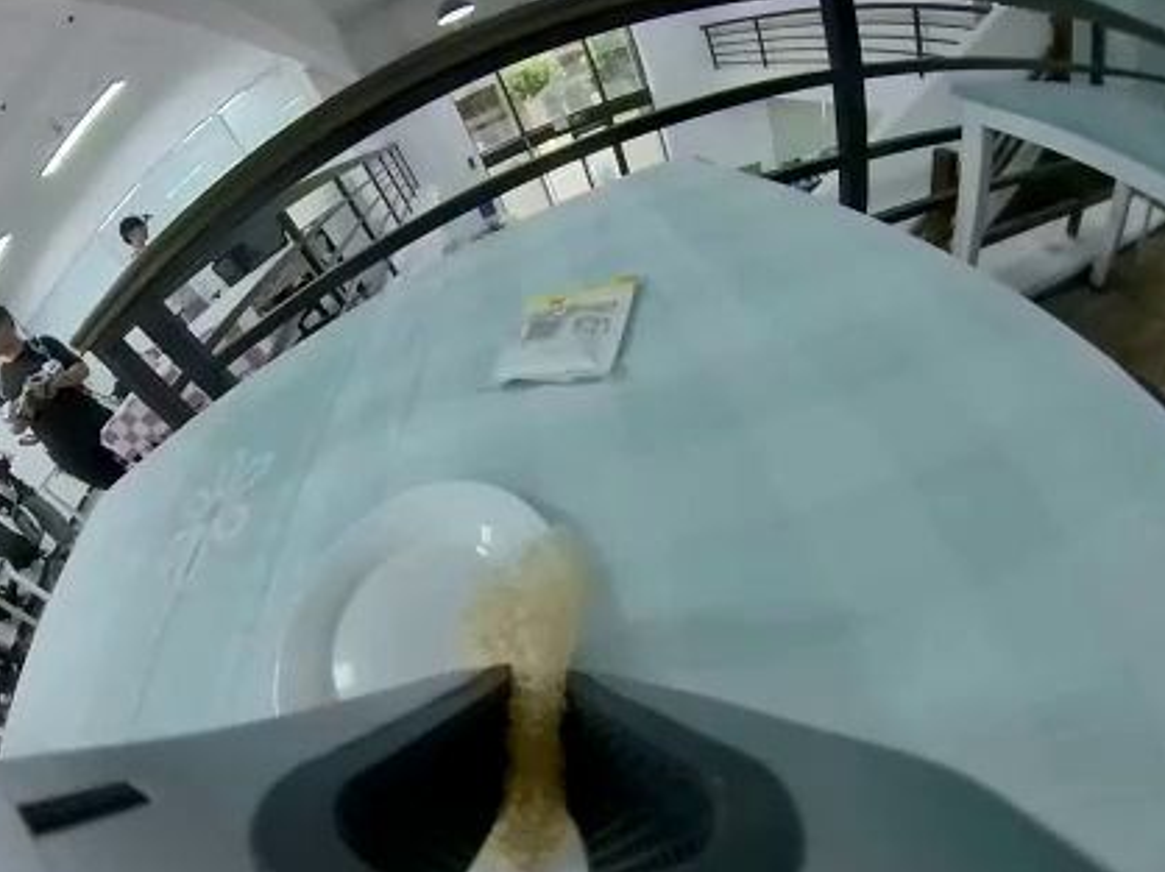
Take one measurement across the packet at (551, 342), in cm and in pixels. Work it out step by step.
Actual size ≈ 8.8 cm
Opposite edges: (500, 355), (627, 324)
Apparent size = sqrt((627 - 500)^2 + (355 - 324)^2) = 131 px
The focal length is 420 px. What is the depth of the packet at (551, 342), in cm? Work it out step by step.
Distance from the camera = focal length * actual size / apparent size = 420 * 8.8 / 131 = 28.2 cm
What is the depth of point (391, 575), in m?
0.204
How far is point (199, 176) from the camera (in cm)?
295.9
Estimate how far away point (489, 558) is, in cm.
18.5
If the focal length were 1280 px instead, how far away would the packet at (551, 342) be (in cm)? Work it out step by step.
Distance from the camera = focal length * actual size / apparent size = 1280 * 8.8 / 131 = 86.0 cm
